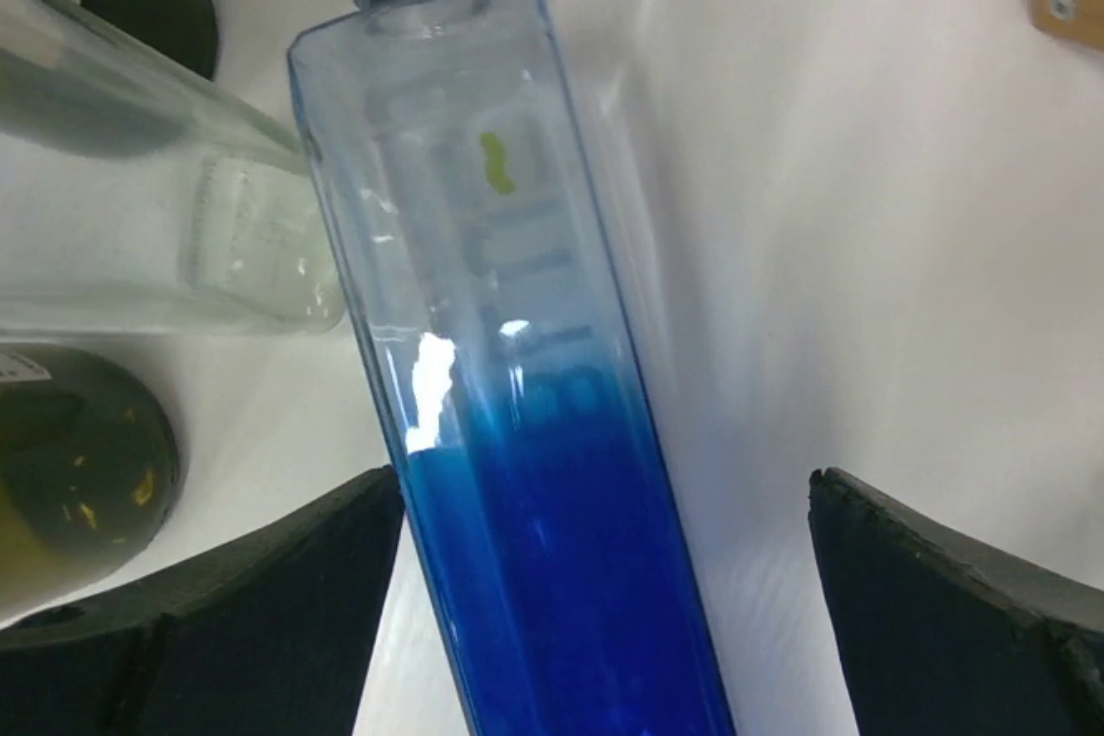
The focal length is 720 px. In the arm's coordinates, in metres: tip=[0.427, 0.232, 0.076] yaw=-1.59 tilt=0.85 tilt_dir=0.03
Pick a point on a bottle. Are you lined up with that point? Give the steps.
Bottle: at (42, 449)
Where the gripper would land if lowered straight down: (615, 450)
Gap right in the picture ≈ -0.134 m
Gap up in the picture ≈ 0.004 m
Picture right, in the arm's axes = (cos(yaw), sin(yaw)) = (cos(-1.59), sin(-1.59)) = (-0.019, -1.000)
Picture up, in the arm's axes = (-sin(yaw), cos(yaw)) = (1.000, -0.019)
Move = gap right × picture right + gap up × picture up = -0.134 × (-0.019, -1.000) + 0.004 × (1.000, -0.019) = (0.007, 0.134) m
Goal = tip + move = (0.427, 0.232) + (0.007, 0.134) = (0.434, 0.366) m
Distance to move = √(0.007² + 0.134²) = 0.134 m
Lined up (within 0.02 m)? 0.134 ≥ 0.02, so no
